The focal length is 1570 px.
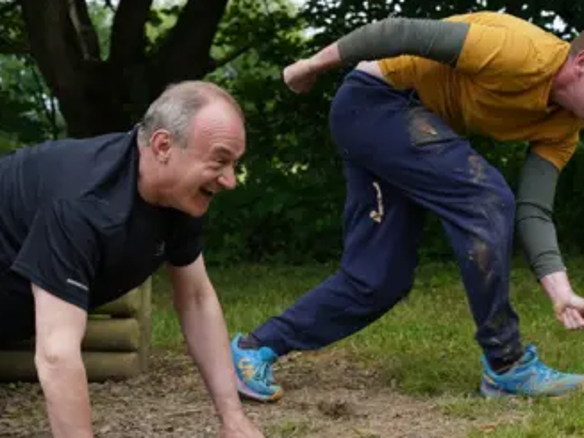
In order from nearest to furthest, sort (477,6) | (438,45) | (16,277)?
(16,277) < (438,45) < (477,6)

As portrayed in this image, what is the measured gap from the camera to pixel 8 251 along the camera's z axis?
486 centimetres

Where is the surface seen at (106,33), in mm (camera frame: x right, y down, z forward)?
(-2695, -2699, 22683)

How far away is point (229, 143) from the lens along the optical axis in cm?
457

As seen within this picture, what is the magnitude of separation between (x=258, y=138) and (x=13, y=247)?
8.31 meters

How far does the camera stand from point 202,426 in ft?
20.1

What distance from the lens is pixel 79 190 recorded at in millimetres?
4620

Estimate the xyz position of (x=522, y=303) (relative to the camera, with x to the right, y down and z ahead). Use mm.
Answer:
(1358, 497, 9354)

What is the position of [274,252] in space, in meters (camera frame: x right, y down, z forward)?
(-0.14, 0.27, 12.70)

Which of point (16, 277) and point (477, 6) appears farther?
point (477, 6)

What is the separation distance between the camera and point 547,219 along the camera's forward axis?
20.6ft

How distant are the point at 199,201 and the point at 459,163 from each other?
1.83 m

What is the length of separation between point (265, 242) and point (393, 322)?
415 cm

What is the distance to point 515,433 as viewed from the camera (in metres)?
5.41

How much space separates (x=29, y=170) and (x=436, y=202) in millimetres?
1976

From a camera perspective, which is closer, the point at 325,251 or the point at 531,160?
the point at 531,160

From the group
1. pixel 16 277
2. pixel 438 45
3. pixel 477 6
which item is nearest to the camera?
pixel 16 277

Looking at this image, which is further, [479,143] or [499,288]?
[479,143]

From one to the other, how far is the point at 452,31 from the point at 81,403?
7.28 ft

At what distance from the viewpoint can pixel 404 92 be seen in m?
6.37

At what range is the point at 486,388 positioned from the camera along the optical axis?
253 inches

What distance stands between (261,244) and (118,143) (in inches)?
315

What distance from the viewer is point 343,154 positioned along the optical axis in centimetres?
655
